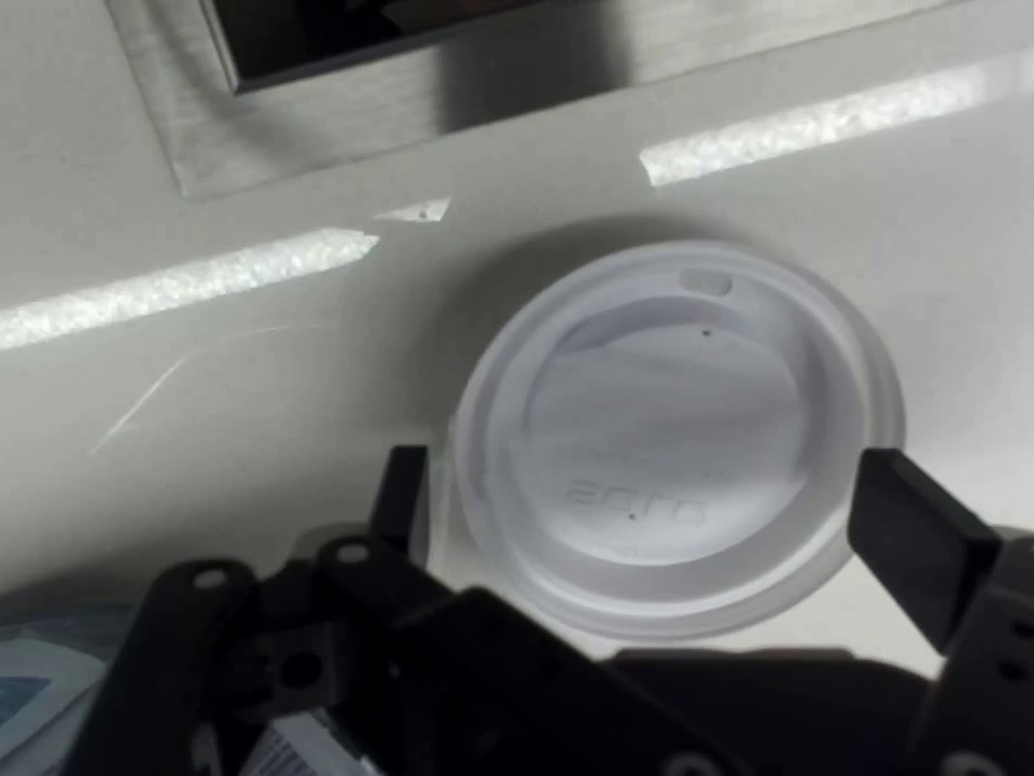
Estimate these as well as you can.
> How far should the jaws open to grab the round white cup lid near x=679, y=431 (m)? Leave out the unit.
0.080
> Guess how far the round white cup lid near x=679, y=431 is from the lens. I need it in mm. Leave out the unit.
164
